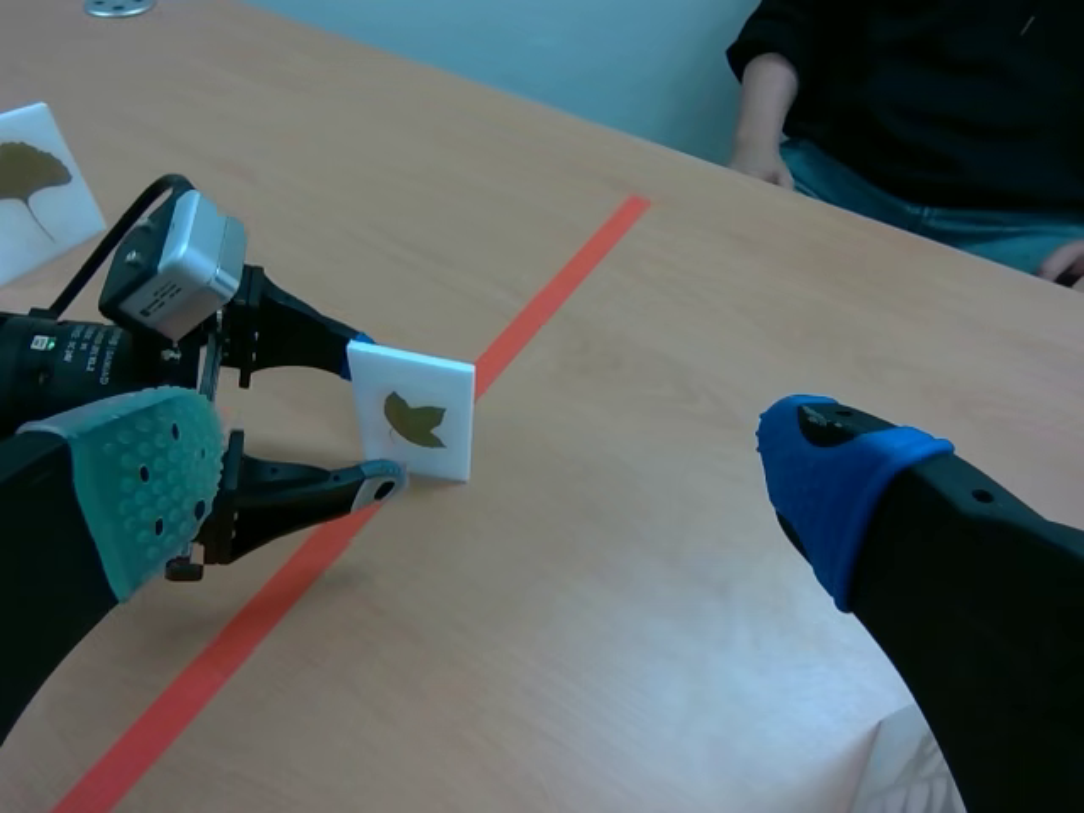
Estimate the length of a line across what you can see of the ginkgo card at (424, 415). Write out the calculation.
True size ≈ 6.1 cm
Edge pixels: (354, 401), (470, 424)
Size in the image = √((470 − 354)² + (424 − 401)²) = 118 px
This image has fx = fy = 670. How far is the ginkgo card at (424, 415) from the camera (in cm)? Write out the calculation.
Distance = focal length × true size / size in the image = 670 × 6.1 / 118 = 34.6 cm
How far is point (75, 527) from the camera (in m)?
0.082
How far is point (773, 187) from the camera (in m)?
0.609
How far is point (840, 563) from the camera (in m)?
0.097
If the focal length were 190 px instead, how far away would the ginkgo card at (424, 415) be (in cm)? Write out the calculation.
Distance = focal length × true size / size in the image = 190 × 6.1 / 118 = 9.8 cm
